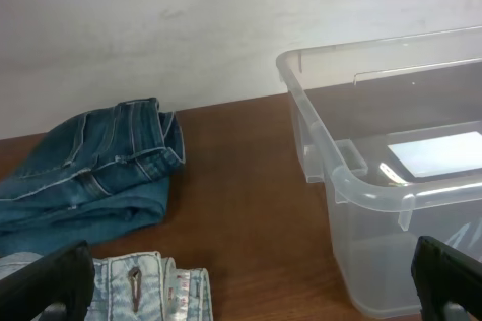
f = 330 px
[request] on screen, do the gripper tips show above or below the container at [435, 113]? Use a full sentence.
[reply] In the image, the gripper tips are below the container at [435, 113].
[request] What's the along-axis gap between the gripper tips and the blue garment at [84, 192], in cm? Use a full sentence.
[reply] In the gripper's forward direction, the gap from the tips to the blue garment at [84, 192] measures 21.1 cm.
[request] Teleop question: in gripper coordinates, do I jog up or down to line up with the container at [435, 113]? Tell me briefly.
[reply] It's down.
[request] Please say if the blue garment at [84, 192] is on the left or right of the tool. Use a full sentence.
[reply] Relative to the gripper, the blue garment at [84, 192] is on the left.
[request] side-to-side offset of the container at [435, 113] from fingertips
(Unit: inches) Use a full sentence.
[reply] Taken left-right from the claw, the container at [435, 113] is located 9.6 in right.
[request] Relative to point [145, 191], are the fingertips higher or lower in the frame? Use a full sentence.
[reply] In the frame, the fingertips appear lower than point [145, 191].
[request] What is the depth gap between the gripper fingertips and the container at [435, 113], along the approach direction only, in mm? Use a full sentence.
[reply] In the gripper's forward direction, the gap from the tips to the container at [435, 113] measures 345 mm.
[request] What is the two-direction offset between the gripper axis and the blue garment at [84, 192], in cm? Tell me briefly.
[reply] The gripper should go 17.8 cm left and 12.8 cm down.
